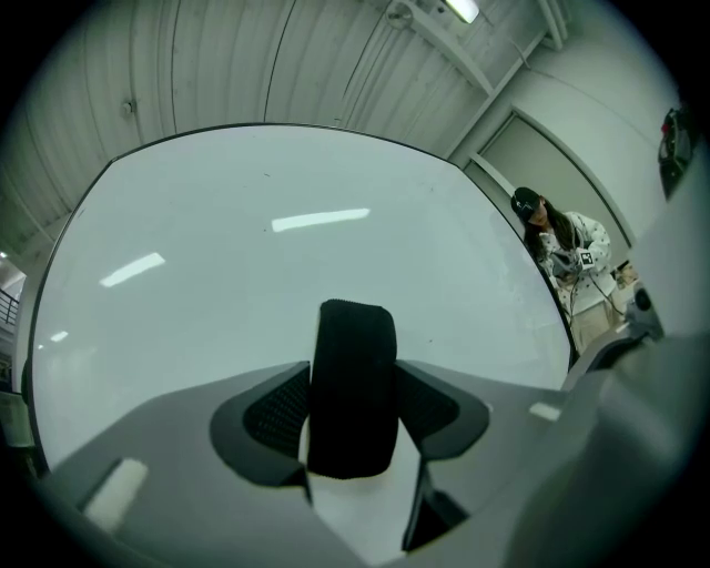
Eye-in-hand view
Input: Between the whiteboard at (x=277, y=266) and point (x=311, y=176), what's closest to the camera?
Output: whiteboard at (x=277, y=266)
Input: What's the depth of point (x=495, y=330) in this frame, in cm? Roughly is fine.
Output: 18
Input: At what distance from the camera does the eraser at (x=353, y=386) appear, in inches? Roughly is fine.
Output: 3
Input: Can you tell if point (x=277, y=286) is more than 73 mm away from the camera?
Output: Yes
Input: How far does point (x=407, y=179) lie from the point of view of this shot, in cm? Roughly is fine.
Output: 29
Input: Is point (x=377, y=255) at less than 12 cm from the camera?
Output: No
